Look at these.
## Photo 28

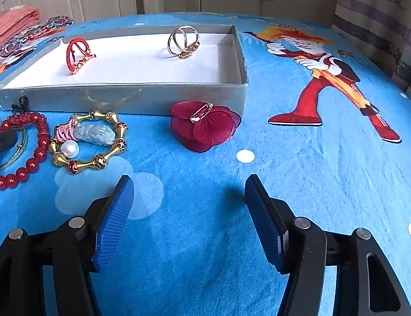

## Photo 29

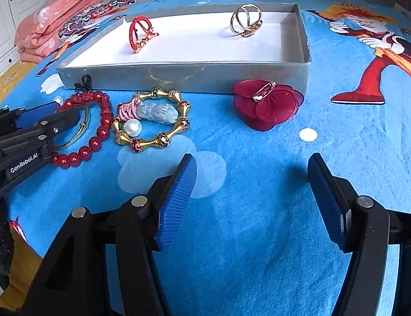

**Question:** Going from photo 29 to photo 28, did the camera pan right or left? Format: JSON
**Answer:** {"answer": "right"}

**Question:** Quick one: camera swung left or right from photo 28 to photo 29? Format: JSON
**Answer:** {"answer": "left"}

